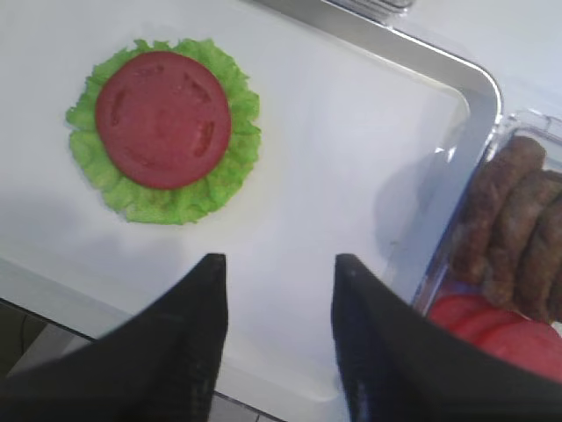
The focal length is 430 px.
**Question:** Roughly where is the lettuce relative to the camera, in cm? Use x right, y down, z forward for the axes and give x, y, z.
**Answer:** -8.9, 0.4, 27.0

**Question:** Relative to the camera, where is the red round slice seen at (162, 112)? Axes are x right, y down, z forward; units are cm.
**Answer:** -7.4, -5.3, 26.3

